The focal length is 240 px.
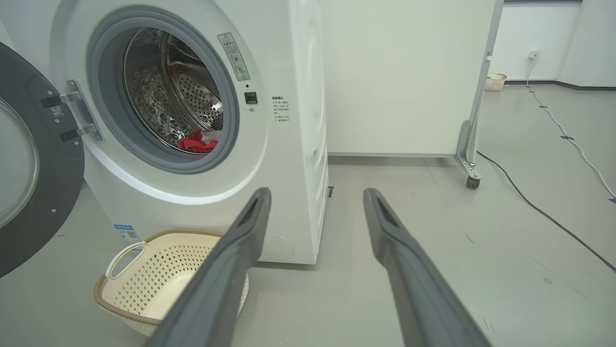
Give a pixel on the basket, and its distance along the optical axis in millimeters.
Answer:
(159,274), 615 millimeters

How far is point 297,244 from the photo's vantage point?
60.5 cm

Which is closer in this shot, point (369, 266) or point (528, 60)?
point (369, 266)

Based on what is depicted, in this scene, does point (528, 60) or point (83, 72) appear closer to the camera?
point (83, 72)

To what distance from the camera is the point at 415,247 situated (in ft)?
0.270

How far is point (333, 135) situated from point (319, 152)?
16.28 inches

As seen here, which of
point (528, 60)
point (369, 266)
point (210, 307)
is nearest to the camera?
point (210, 307)

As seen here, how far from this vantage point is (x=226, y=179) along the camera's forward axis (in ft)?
1.772

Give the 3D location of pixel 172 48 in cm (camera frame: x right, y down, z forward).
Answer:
(-44.5, -47.4, 76.4)

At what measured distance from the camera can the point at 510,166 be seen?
3.414ft

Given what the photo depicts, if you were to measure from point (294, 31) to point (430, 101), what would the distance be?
2.475 ft

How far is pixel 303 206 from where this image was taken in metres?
0.534

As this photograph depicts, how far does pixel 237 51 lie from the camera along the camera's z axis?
0.402 meters

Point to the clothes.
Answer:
(195, 143)

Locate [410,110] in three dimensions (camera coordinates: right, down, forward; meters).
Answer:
(0.421, -0.332, 0.954)

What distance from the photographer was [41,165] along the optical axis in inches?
16.96

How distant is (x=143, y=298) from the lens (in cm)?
57.0

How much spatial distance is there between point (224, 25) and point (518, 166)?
127.0cm

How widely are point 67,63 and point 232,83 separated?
357 mm
